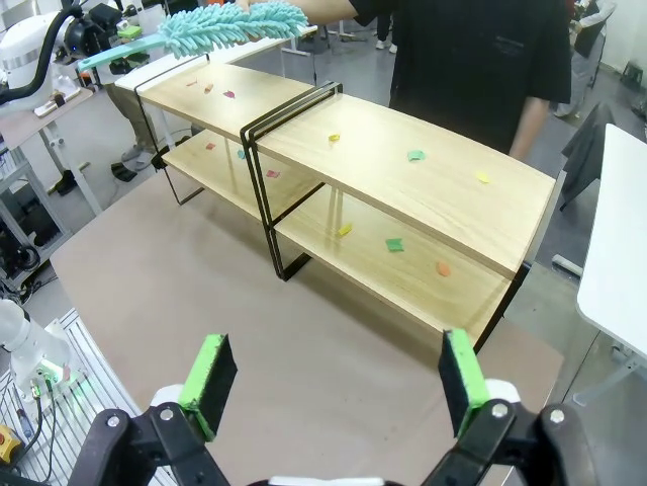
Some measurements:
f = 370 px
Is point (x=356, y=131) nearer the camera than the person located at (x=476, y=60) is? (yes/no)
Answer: Yes.
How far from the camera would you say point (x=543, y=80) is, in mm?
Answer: Around 618 mm.
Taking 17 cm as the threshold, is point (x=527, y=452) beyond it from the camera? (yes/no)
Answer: No.
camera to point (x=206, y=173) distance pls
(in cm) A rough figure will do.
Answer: Around 76 cm.
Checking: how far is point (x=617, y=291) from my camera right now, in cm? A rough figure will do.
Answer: Around 66 cm.
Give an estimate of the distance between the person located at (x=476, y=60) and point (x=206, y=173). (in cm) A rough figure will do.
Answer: Around 64 cm.
